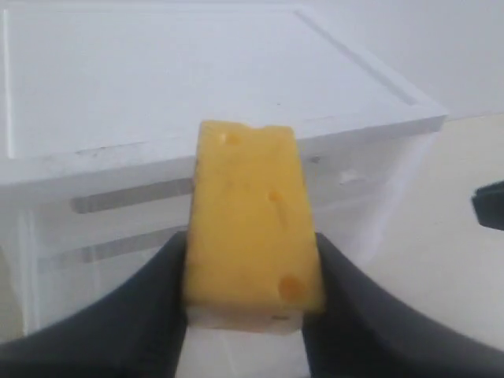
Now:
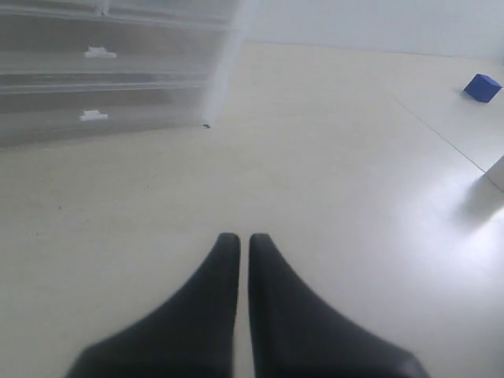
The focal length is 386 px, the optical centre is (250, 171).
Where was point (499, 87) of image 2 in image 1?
out of view
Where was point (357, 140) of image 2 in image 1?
out of view
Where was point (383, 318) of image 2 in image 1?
out of view
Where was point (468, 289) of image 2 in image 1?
out of view
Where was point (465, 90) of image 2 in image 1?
out of view
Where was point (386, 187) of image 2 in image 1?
out of view
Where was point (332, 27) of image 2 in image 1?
[483, 103]
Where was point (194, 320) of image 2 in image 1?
on the gripper
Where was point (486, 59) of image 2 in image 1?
out of view
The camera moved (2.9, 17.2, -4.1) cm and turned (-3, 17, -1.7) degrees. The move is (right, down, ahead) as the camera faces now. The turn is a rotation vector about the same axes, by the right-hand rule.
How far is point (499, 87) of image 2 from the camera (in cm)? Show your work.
Match in image 1: out of view, so can't triangulate
Depth ≈ 109.6 cm
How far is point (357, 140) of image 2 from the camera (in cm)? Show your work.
Match in image 1: out of view, so can't triangulate
Depth ≈ 67.1 cm
